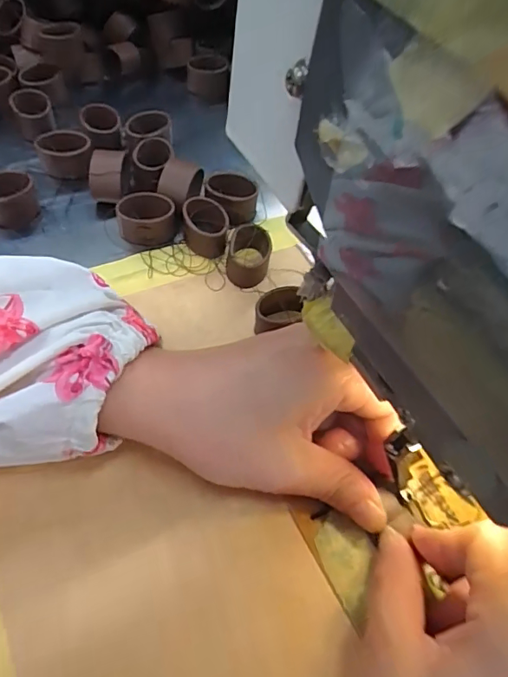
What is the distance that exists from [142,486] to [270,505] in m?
0.055

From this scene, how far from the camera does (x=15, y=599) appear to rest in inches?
7.09

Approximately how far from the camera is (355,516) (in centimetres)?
20.1

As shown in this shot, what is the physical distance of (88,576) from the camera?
0.187 metres

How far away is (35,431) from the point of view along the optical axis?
171 millimetres

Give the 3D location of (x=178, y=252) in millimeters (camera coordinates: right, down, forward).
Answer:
(-43, -49, 280)

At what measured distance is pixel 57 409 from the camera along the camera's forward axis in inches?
6.66

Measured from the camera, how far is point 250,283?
0.275 m

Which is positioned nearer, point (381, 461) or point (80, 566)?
point (80, 566)

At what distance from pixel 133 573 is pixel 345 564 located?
84mm

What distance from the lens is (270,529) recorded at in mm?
205

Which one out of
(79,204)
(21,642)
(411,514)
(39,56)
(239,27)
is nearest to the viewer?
(239,27)

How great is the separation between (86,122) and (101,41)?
0.132 meters

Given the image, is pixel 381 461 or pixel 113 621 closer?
pixel 113 621

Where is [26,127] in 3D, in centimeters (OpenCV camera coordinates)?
(-14.6, -13.6, 31.9)

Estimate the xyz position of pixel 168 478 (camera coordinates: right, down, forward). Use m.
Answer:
(-0.037, 0.060, 0.214)

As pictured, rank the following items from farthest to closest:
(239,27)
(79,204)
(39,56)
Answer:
(39,56) > (79,204) > (239,27)

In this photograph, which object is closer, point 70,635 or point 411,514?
point 70,635

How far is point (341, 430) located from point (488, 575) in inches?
3.25

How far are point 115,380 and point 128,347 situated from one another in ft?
0.046

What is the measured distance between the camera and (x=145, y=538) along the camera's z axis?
0.197 m

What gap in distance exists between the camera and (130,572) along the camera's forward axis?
0.621 ft

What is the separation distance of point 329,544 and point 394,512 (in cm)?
3.0
